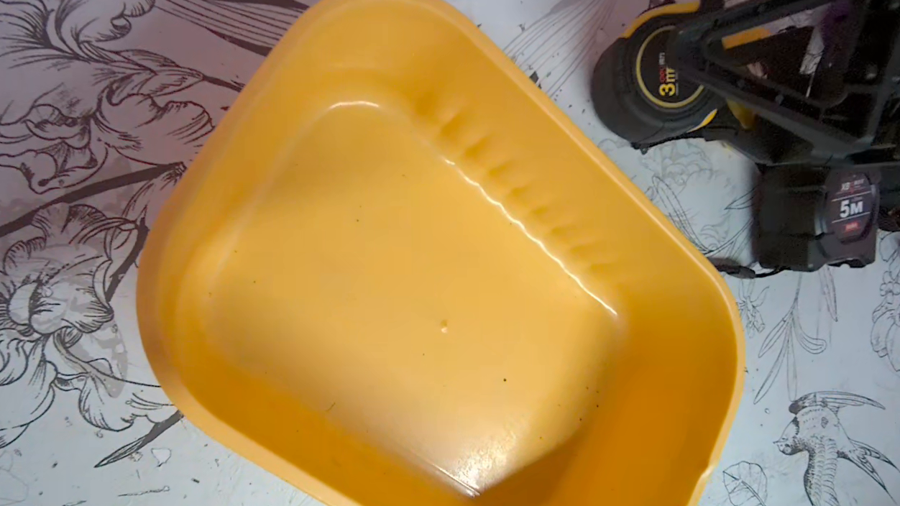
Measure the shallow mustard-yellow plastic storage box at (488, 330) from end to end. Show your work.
Actual size ≈ 24.3 cm
Endpoints: (210, 138), (705, 480)
Size in the image = sqrt((705 - 210)^2 + (480 - 138)^2) = 602 px
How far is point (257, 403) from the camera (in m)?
0.204
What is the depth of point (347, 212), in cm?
22.5
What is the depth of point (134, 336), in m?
0.198
